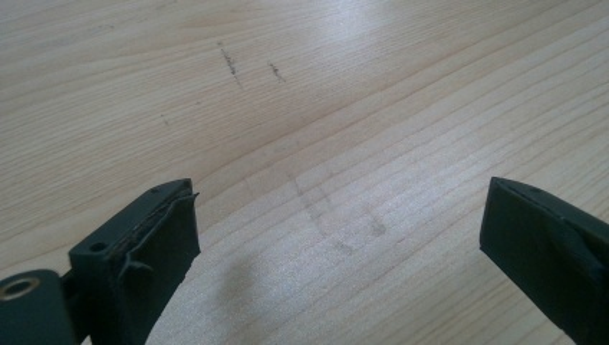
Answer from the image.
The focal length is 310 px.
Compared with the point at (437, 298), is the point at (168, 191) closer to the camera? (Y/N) Y
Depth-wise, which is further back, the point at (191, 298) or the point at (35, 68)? the point at (35, 68)
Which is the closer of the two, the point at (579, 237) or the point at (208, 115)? the point at (579, 237)
